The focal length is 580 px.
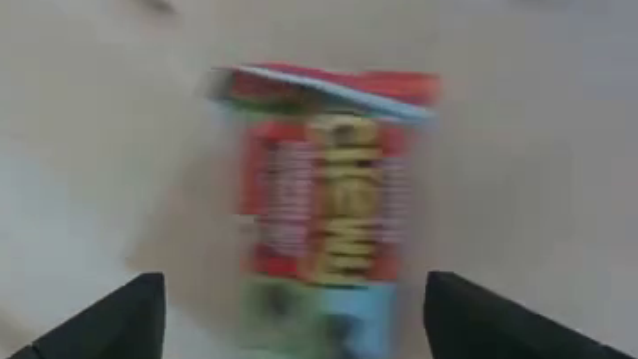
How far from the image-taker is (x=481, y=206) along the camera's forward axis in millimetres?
129

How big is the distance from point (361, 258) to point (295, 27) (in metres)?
0.05

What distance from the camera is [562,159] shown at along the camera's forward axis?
12.6cm

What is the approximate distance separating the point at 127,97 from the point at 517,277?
0.10m

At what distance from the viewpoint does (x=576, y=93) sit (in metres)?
0.12

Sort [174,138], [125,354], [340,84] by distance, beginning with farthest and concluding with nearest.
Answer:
[174,138] > [340,84] > [125,354]

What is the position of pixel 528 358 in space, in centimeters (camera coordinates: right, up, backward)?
(2.6, -2.3, -7.7)

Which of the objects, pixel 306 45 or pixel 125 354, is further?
pixel 306 45

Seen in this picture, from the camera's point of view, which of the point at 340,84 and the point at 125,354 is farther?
the point at 340,84

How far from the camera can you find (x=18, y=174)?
141 millimetres

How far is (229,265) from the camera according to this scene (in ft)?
0.45

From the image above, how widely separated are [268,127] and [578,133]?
62 millimetres

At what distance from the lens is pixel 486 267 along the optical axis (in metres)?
0.13

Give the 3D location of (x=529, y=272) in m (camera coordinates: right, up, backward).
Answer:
(0.044, -0.020, -0.130)

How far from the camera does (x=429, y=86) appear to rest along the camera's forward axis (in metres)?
0.12

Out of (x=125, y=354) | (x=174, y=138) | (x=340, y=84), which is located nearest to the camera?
(x=125, y=354)

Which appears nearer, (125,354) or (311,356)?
(125,354)

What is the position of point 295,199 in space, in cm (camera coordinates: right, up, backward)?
(-0.5, -0.4, -11.5)

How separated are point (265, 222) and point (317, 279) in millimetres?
15

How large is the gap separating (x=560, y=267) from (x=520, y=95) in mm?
37

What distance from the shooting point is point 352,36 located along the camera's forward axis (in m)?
0.13

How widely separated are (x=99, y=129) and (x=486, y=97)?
88 millimetres

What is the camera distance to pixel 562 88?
0.12 m
